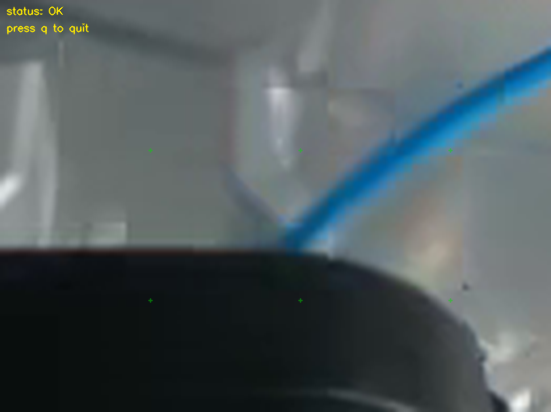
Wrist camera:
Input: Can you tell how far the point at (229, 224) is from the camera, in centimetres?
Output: around 24.0 centimeters
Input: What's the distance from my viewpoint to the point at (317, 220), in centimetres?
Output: around 22.7 centimeters
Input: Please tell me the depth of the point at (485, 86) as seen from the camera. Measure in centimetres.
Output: around 19.5 centimeters
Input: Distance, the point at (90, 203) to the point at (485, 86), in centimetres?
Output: around 8.7 centimeters
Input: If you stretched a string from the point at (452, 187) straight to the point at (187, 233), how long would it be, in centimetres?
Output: around 5.7 centimeters
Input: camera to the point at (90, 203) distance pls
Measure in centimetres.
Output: around 24.7 centimeters
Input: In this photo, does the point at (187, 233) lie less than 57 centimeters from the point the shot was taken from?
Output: yes
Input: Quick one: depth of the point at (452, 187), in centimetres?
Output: around 21.5 centimeters
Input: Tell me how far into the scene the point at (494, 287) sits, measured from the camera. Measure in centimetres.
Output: around 23.3 centimeters
